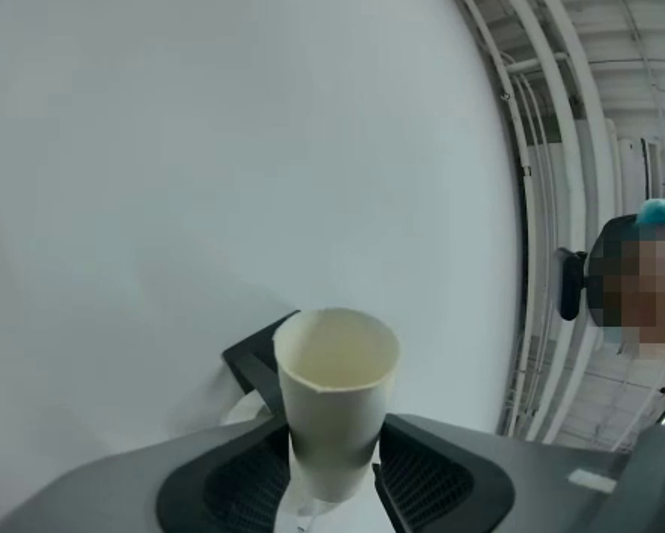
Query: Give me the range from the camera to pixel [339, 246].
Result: Approx. 12.6 inches
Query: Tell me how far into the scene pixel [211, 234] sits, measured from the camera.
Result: Approx. 8.7 inches
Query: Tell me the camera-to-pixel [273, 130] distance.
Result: Approx. 10.3 inches
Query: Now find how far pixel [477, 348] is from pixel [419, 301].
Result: Approx. 21.3 inches
